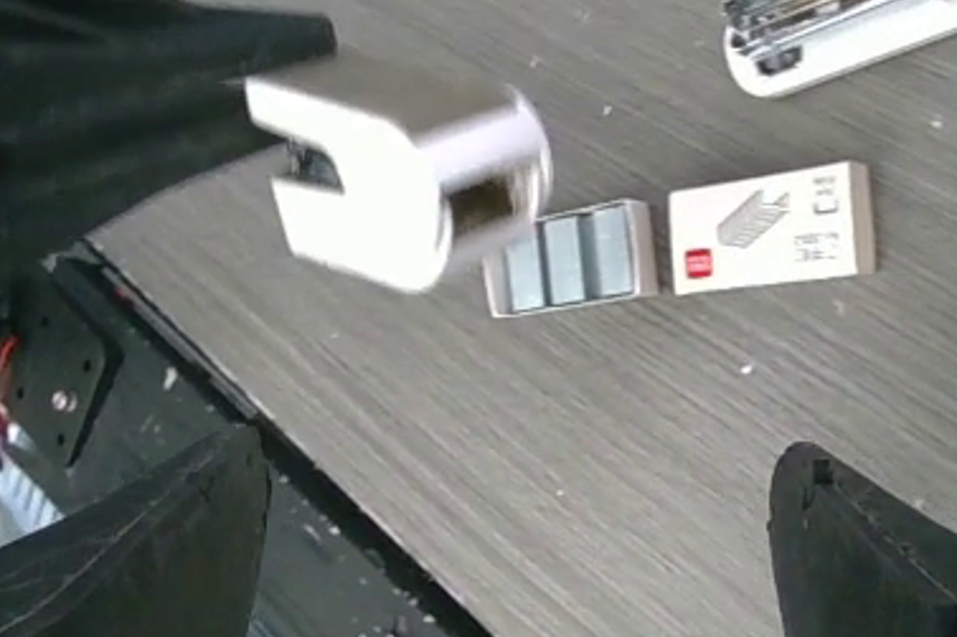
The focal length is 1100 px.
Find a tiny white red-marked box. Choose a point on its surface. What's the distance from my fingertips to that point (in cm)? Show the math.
Where the fingertips would meet: at (514, 446), depth ≈ 14.9 cm
Tiny white red-marked box: at (772, 229), depth ≈ 30.3 cm
Forward = object depth − fingertip depth = 30.3 − 14.9 = 15.4 cm
Right of the fingertips ≈ 6.8 cm
Down from the fingertips ≈ -4.2 cm
Distance = √(forward² + right² + down²) = √(15.4² + 6.8² + (-4.2)²) = 17.4 cm
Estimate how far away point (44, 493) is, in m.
0.524
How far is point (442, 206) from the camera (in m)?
0.177
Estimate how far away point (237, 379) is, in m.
0.455
